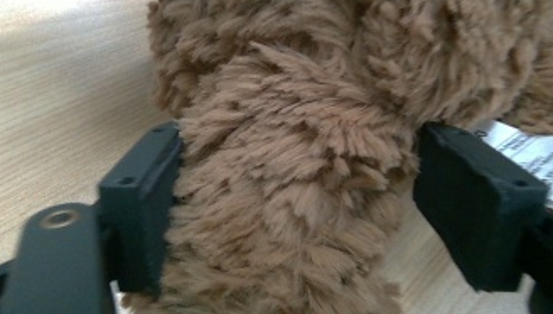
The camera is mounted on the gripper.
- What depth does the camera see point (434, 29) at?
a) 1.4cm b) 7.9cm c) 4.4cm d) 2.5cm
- b)
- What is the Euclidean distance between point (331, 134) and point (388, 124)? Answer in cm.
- 1.6cm
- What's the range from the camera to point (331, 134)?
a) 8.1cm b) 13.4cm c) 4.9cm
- a)
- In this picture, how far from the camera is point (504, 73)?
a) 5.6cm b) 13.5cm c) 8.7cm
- c)
